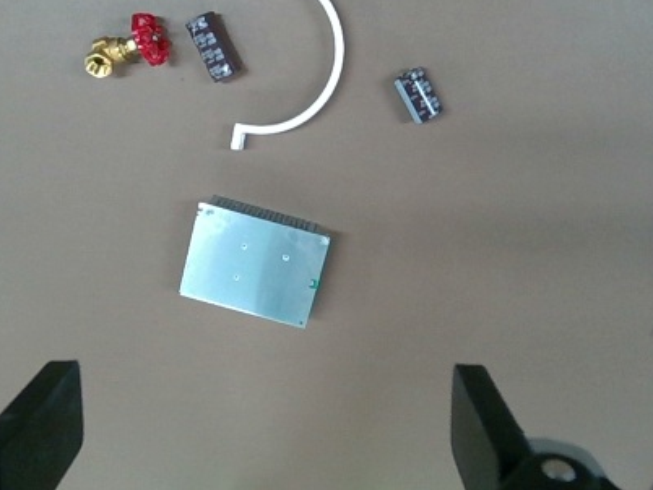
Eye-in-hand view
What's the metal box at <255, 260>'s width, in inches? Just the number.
5.1
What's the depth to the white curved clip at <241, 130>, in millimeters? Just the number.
604
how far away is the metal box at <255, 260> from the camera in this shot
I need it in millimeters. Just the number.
612
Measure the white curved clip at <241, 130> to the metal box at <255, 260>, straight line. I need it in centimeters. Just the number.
12.7
